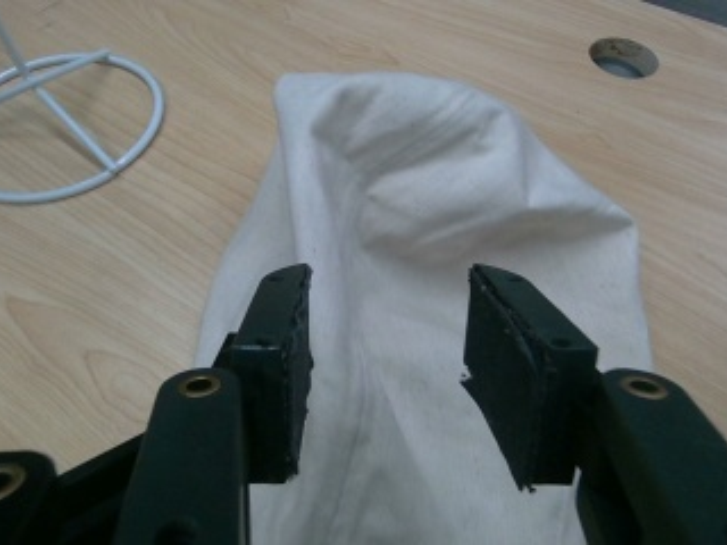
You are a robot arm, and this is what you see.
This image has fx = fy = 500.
> camera to the point at [535, 500] distance pls
Report lengths in centimetres. Answer in a sentence.
The z-distance from the camera to the point at [535, 500] is 19 cm.
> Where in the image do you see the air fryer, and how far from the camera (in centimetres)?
I can't find the air fryer in this picture.
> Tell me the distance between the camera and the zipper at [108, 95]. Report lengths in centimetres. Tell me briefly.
This photo doesn't show any zipper.
